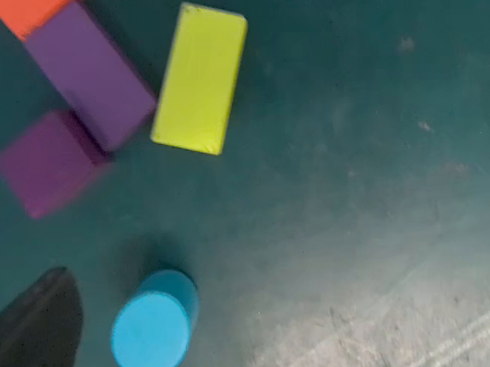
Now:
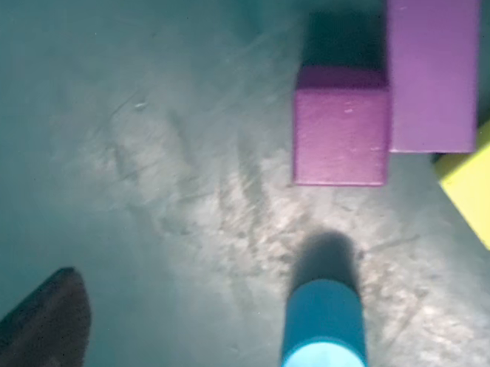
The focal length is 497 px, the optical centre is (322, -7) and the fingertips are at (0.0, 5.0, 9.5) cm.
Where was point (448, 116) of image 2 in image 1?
[128, 98]
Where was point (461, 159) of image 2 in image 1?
[154, 115]
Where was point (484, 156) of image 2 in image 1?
[165, 100]
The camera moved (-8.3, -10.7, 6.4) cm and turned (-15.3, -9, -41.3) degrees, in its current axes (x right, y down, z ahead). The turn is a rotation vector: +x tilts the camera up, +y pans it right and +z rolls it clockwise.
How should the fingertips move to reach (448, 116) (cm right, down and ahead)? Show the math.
In image 1: (128, 98)
Lens distortion: small
With the camera's turn undone = (128, 98) rotated by (15.3, 9, 41.3) degrees = (231, -149)
Parallax in y = -149 − 116 = -265 px
Pixels from centre = -149 − (-7) = -142 px
Depth = (focal length × move down − pixels from centre × move ahead) ÷ parallax = (497 × (-10.7) − (-142) × 6.4) ÷ (-265) = (-5317.9 − (-908.8)) ÷ (-265) = -4409.1 ÷ (-265) = 16.6 cm
Right of the camera ≈ 4.2 cm
Down from the camera ≈ 3.8 cm
From the fingertips = (right, down, depth) − fingertips = (4.2, 3.8, 16.6) − (0.0, 5.0, 9.5) = (4.2, -1.2, 7.1) cm
Would closing now pinch that exact spot? no
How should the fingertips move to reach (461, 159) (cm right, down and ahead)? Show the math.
In image 1: (154, 115)
Lens distortion: small
With the camera's turn undone = (154, 115) rotated by (15.3, 9, 41.3) degrees = (240, -120)
Parallax in y = -120 − 159 = -279 px
Pixels from centre = -120 − (-7) = -113 px
Depth = (focal length × move down − pixels from centre × move ahead) ÷ parallax = (497 × (-10.7) − (-113) × 6.4) ÷ (-279) = (-5317.9 − (-723.2)) ÷ (-279) = -4594.7 ÷ (-279) = 16.5 cm
Right of the camera ≈ 4.6 cm
Down from the camera ≈ 5.1 cm
From the fingertips = (right, down, depth) − fingertips = (4.6, 5.1, 16.5) − (0.0, 5.0, 9.5) = (4.6, 0.1, 7.0) cm
Would closing now pinch that exact spot? no
